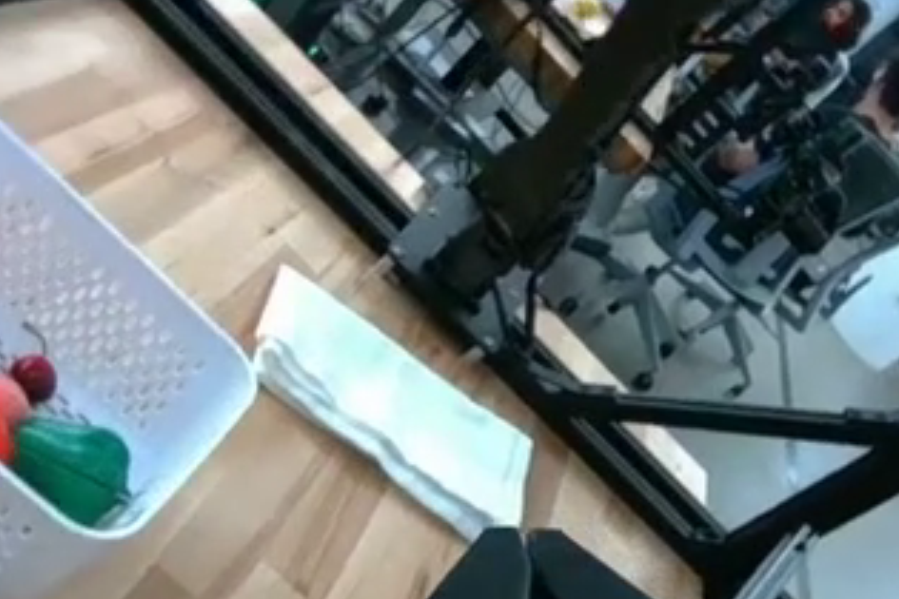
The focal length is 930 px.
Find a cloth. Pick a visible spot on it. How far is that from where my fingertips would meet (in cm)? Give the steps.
Where the fingertips would meet: at (540, 577), depth ≈ 11.0 cm
Cloth: at (452, 452), depth ≈ 66.9 cm
Ahead = object depth - fingertip depth = 66.9 - 11.0 = 55.9 cm
Right of the fingertips ≈ -1.2 cm
Down from the fingertips ≈ 0.7 cm
Total distance = sqrt(ahead^2 + right^2 + down^2) = sqrt(55.9^2 + (-1.2)^2 + 0.7^2) = 55.9 cm
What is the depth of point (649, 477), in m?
0.869
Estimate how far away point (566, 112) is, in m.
0.687
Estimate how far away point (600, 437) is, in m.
0.843
